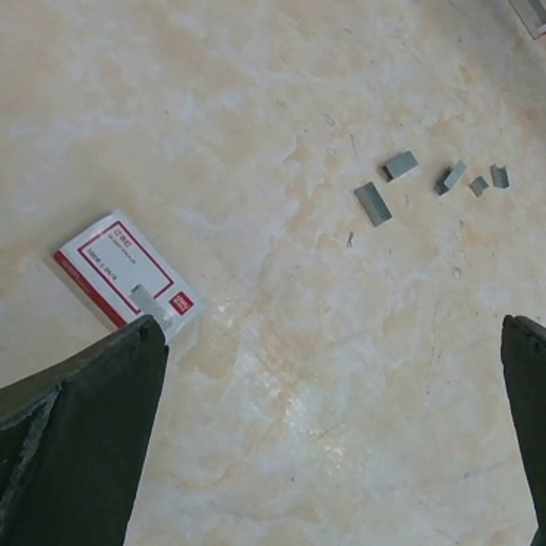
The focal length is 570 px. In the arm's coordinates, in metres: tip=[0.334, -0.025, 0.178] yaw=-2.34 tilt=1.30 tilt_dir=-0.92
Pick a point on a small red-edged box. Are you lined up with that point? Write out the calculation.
Small red-edged box: at (113, 264)
Spot straight below the gripper: (182, 410)
Offset right in the image ≈ -0.046 m
Offset up in the image ≈ 0.066 m
Image right, in the arm's axes = (cos(yaw), sin(yaw)) = (cos(-2.34), sin(-2.34)) = (-0.696, -0.718)
Image up, in the arm's axes = (-sin(yaw), cos(yaw)) = (0.718, -0.696)
Move = offset right × image right + offset up × image up = -0.046 × (-0.696, -0.718) + 0.066 × (0.718, -0.696) = (0.079, -0.013) m
New position = tip + move = (0.334, -0.025) + (0.079, -0.013) = (0.413, -0.038) m
Distance to move = √(0.079² + (-0.013)²) = 0.080 m
Lined up (within 0.02 m)? 0.080 ≥ 0.02, so no
